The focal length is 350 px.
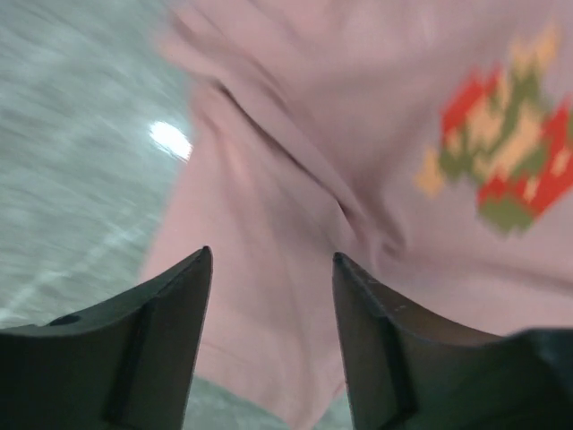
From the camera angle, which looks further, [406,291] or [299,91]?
[406,291]

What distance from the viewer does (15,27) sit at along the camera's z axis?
7.56 inches

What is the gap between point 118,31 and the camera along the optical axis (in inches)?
7.49

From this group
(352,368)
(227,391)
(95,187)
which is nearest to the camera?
(352,368)

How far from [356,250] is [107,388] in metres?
0.18

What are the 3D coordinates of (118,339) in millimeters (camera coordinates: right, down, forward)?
(-33, 24, 69)

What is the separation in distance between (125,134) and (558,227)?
27.2cm

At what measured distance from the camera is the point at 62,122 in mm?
208

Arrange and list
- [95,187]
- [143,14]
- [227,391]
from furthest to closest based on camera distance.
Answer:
[227,391] → [95,187] → [143,14]

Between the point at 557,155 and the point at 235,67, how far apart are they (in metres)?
0.19

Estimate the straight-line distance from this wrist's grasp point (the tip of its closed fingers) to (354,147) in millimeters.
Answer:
94

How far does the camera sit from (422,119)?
19.8cm

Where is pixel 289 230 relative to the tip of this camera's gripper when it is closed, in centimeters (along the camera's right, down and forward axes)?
(0.9, -0.9, 7.6)

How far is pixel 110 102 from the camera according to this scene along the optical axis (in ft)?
0.67

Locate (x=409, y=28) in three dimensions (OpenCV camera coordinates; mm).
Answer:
(66, -100, 183)

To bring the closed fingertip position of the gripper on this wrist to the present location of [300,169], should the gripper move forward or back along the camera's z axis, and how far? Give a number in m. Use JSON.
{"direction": "forward", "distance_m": 0.063}

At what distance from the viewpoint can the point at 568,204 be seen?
0.692 ft

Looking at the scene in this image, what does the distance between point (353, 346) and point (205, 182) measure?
145 millimetres

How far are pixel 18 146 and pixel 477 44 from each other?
274 mm

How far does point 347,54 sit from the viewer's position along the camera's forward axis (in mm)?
189

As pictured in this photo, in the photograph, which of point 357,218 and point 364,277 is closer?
point 364,277

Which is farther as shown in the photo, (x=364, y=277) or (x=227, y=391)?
(x=227, y=391)

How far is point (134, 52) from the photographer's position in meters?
0.19

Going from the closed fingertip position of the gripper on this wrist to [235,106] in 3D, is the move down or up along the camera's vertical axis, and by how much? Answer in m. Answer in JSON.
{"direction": "up", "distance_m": 0.081}

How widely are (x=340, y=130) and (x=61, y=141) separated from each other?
6.67 inches

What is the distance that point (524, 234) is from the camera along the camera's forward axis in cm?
21.9

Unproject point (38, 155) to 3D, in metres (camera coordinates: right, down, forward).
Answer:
(-0.154, -0.039, 0.216)
